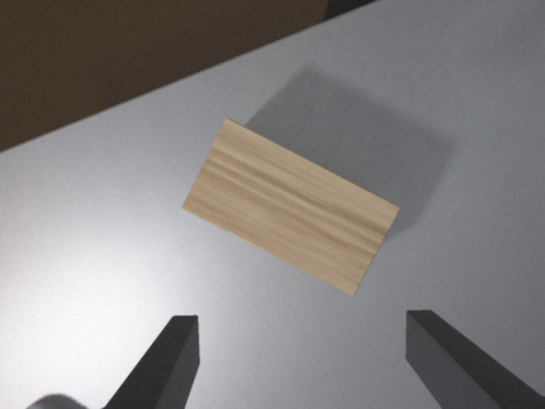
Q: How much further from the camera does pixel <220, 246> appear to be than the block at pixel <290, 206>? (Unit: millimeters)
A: Taking the block at pixel <290, 206> as the reference, pixel <220, 246> is farther away by 72 mm.
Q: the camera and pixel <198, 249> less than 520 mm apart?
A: yes
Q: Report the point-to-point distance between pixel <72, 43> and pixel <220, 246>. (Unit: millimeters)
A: The estimated distance from pixel <220, 246> to pixel <72, 43> is 1143 mm.
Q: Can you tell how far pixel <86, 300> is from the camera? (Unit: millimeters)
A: Along the camera's viewing axis, pixel <86, 300> is 305 mm out.
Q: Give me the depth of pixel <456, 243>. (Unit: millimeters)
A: From the viewpoint of this photo, pixel <456, 243> is 302 mm away.
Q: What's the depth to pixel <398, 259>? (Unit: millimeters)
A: The depth of pixel <398, 259> is 302 mm.
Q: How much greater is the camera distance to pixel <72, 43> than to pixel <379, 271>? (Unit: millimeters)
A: The range offset of pixel <72, 43> beyond pixel <379, 271> is 849 mm.
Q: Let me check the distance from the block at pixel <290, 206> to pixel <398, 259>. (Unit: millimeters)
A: A string stretched from the block at pixel <290, 206> to pixel <398, 259> would measure 122 mm.
